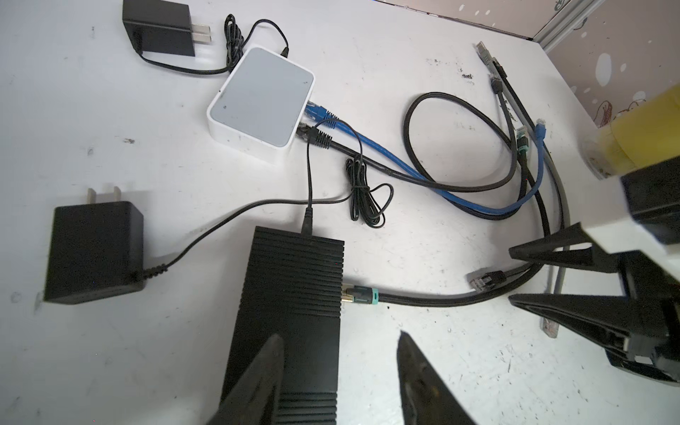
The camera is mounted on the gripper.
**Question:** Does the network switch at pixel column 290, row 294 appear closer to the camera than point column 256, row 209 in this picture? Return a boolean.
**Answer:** True

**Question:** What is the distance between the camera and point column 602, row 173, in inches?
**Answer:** 16.1

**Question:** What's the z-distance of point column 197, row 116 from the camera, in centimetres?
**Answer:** 21.0

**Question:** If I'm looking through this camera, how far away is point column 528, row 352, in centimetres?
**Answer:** 23.1

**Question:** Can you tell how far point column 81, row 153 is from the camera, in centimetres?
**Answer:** 17.0

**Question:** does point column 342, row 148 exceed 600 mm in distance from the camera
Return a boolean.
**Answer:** False

